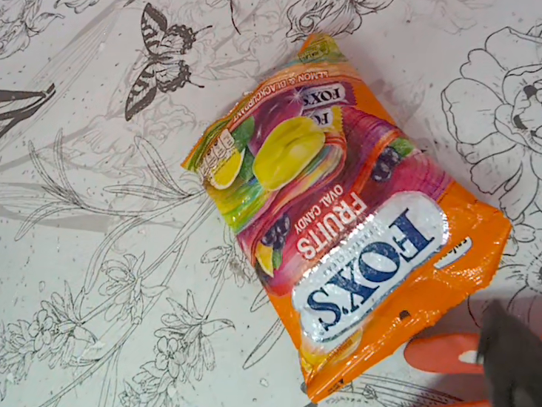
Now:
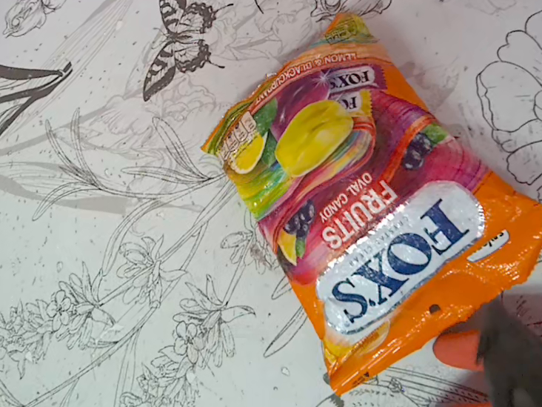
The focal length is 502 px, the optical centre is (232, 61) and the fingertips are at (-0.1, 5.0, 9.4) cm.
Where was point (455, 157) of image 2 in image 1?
[421, 168]
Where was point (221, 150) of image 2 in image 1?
[201, 166]
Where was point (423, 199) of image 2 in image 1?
[391, 209]
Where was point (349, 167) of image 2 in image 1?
[322, 180]
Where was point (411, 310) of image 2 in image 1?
[382, 317]
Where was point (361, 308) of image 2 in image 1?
[335, 316]
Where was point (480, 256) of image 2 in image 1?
[446, 263]
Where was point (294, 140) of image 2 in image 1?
[270, 155]
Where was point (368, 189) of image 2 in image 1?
[339, 201]
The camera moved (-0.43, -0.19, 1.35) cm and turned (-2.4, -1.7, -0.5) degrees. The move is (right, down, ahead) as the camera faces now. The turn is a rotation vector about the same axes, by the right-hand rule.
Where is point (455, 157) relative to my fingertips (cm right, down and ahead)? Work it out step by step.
Same point in image 1: (421, 168)
Lens distortion: small
With the camera's turn undone = (421, 168) rotated by (2.4, 1.7, 0.5) degrees = (436, 149)
Disparity in x = 436 - 455 = -19 px
Pixels from centre = 436 - 232 = 204 px
Depth = (focal length · move right - pixels from centre · move ahead) / disparity = (502 · (-0.43) - 204 · 1.35) / (-19) = (-215.86 - 275.4) / (-19) = -491.26 / (-19) = 25.9 cm
Right of the camera ≈ 11.5 cm
Down from the camera ≈ 4.6 cm
Offset = (right, down, depth) - fingertips = (11.5, 4.6, 25.9) - (-0.1, 5.0, 9.4) = (11.6, -0.4, 16.5) cm
Is that point where the fingertips would close? no
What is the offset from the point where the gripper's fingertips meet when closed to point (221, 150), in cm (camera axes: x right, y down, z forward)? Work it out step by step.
Same point in image 1: (201, 166)
Lens distortion: small
With the camera's turn undone = (201, 166) rotated by (2.4, 1.7, 0.5) degrees = (215, 144)
Disparity in x = 215 - 221 = -6 px, too small to triangulate
Depth by eye ≈ 32.2 cm
Right of the camera ≈ -0.7 cm
Down from the camera ≈ 5.3 cm
Offset = (right, down, depth) - fingertips = (-0.7, 5.3, 32.2) - (-0.1, 5.0, 9.4) = (-0.6, 0.3, 22.8) cm
Is that point where the fingertips would close? no
